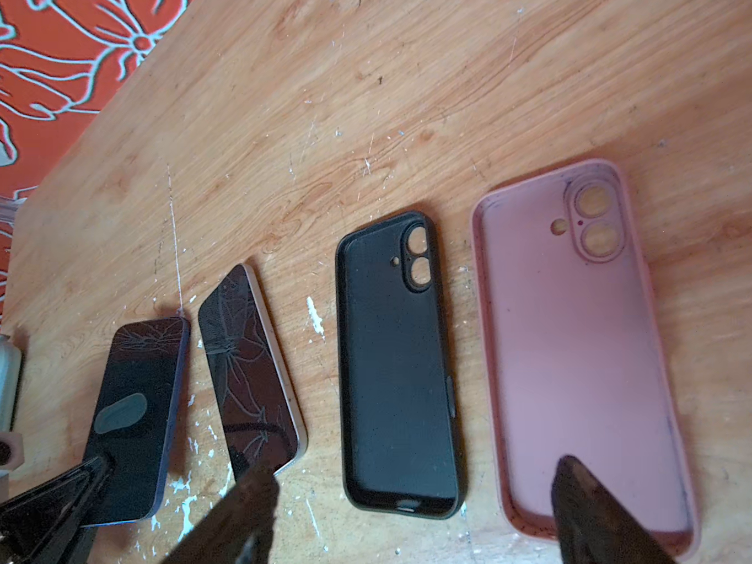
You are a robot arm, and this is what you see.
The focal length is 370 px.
Q: Does the end effector need a leftward or rightward shift to align with the pink case at [581, 345]? Tell me briefly.
A: Right, as far as I can tell.
Q: Does the end effector need a leftward or rightward shift to align with the phone at [145, 368]? Tell me briefly.
A: Left, as far as I can tell.
Q: How deep is the pink case at [581, 345] relative to the fingertips, in the gripper's pointing direction? Tell me briefly.
A: It's 0.072 m.
Q: how far ahead along the gripper direction is the phone at [145, 368]
Tell me briefly.
A: 0.195 m forward.
